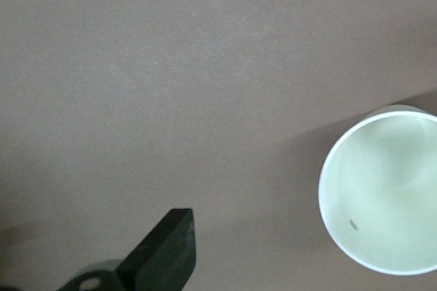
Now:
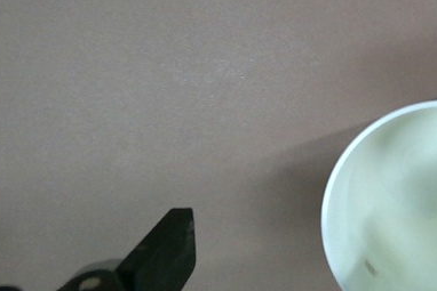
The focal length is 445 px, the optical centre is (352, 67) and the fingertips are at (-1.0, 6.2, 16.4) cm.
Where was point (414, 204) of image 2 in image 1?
[389, 179]
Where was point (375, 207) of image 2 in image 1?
[359, 181]
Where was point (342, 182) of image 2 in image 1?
[334, 164]
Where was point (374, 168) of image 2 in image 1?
[359, 152]
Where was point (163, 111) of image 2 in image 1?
[193, 106]
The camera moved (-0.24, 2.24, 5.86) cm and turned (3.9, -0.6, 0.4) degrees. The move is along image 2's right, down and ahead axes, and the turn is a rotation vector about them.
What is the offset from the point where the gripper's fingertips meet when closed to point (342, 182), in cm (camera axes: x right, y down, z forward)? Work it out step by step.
Same point in image 1: (334, 164)
Lens distortion: small
Without the rotation = (334, 164) rotated by (-3.9, 0.6, -0.4) degrees = (339, 196)
Disparity in y = 196 - 182 = 14 px
Pixels from centre = 196 - 67 = 129 px
Depth = (focal length * move down - pixels from centre * move ahead) / disparity = (445 * 2.24 - 129 * 5.86) / 14 = (996.8 - 755.94) / 14 = 240.86 / 14 = 17.2 cm
Right of the camera = (x - centre x) * depth / focal length = (342 - 352) * 17.2 / 445 = -0.4 cm
Down from the camera = (y - centre y) * depth / focal length = (182 - 67) * 17.2 / 445 = 4.4 cm
Offset = (right, down, depth) - fingertips = (-0.4, 4.4, 17.2) - (-1.0, 6.2, 16.4) = (0.6, -1.8, 0.8) cm
Would the fingertips close on that exact spot? maybe
